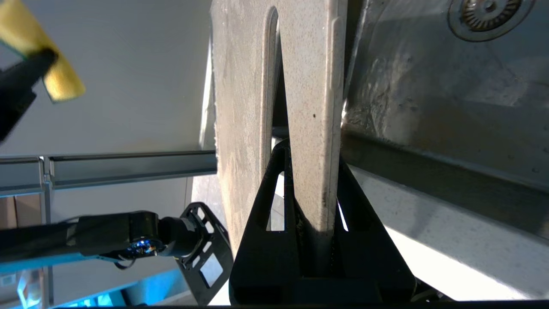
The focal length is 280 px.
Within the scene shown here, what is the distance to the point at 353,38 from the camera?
0.626 m

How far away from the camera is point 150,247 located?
0.533 meters

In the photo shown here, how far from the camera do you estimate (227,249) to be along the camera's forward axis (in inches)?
23.62

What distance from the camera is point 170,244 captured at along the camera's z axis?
578 millimetres

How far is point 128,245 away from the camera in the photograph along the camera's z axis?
0.494 metres

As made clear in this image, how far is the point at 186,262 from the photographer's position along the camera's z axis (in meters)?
0.649

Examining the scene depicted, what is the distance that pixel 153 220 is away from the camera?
550 mm

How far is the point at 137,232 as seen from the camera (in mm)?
511
